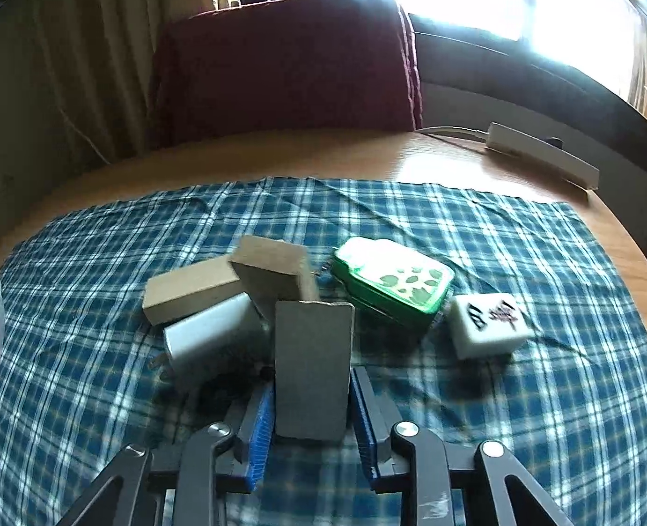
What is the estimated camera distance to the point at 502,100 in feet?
1.557

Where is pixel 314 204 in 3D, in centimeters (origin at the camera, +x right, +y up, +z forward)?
(-0.7, 4.7, 22.8)

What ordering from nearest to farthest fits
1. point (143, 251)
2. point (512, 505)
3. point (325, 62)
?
1. point (512, 505)
2. point (143, 251)
3. point (325, 62)

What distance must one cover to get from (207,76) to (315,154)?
27.9 cm

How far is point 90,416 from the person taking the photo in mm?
103

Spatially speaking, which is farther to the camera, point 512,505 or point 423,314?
point 423,314

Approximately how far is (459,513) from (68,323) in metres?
0.267

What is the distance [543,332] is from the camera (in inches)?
5.28

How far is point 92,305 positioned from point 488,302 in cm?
25.8

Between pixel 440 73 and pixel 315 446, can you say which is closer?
pixel 315 446

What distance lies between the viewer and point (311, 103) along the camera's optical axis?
0.387m

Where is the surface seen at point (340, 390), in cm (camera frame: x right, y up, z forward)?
(0.7, -4.9, 10.3)

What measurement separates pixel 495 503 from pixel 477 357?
92 mm

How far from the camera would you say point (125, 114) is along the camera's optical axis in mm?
491

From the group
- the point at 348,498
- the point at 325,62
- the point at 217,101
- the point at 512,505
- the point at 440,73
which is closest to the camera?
the point at 512,505

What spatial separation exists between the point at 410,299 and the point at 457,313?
1.02 inches

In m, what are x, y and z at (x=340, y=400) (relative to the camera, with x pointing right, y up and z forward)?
(0.007, -0.053, 0.103)

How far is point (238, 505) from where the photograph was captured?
0.082 m

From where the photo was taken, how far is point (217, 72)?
0.377m

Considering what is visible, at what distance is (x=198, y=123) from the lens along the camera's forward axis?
1.443 feet

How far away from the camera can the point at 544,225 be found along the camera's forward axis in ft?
0.706

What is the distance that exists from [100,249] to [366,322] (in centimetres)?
24.5

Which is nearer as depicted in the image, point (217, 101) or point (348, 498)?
point (348, 498)
